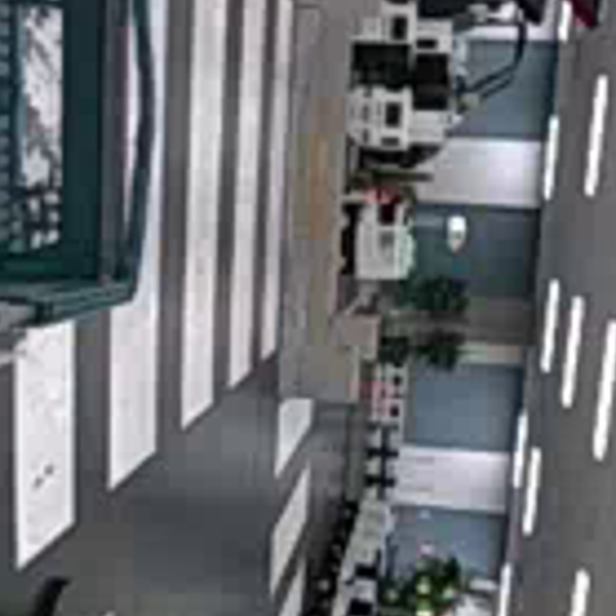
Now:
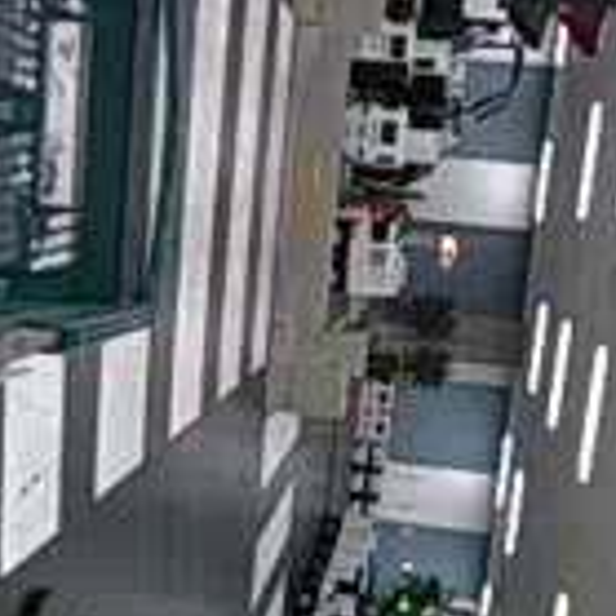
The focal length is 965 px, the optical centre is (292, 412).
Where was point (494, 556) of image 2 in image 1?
[512, 536]
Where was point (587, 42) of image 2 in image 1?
[589, 15]
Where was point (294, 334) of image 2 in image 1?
[305, 319]
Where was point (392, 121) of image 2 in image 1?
[395, 103]
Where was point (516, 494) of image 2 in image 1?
[532, 473]
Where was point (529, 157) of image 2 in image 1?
[536, 134]
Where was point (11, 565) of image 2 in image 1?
[27, 556]
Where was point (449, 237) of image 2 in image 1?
[457, 217]
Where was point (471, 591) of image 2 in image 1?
[491, 572]
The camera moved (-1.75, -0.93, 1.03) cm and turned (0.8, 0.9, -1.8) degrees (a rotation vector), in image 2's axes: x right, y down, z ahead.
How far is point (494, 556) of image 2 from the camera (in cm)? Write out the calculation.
Match in image 1: (512, 536)
Lens distortion: small
Without the rotation = (512, 536) rotated by (-0.8, -0.9, 1.8) degrees = (492, 556)
Shift in x = 492 - 494 = -2 px, too small to triangulate
Depth ~ 1115.8 cm
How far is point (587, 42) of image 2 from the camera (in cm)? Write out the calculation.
Match in image 1: (589, 15)
Lens distortion: small
Without the rotation = (589, 15) rotated by (-0.8, -0.9, 1.8) degrees = (583, 42)
Shift in x = 583 - 587 = -4 px, too small to triangulate
Depth ~ 598.3 cm
